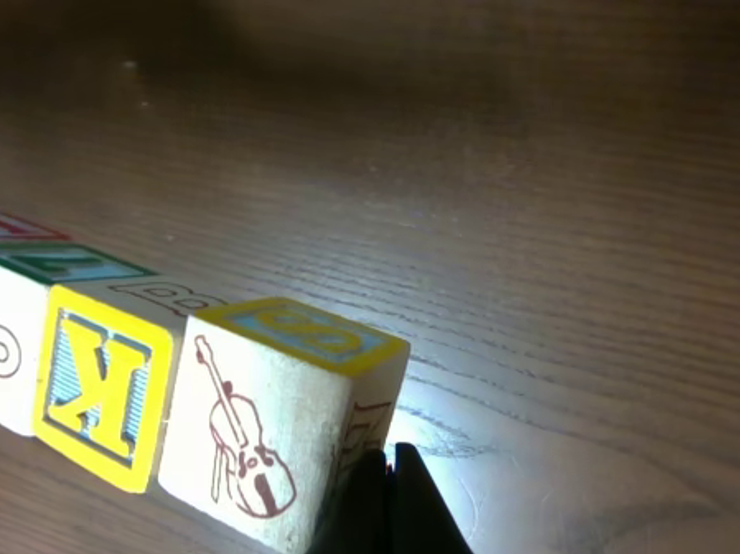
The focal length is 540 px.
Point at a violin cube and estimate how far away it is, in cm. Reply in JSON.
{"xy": [266, 432], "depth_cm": 8.2}
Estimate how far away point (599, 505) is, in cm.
21.4
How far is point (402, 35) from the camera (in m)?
0.20
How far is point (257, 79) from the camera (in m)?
0.22
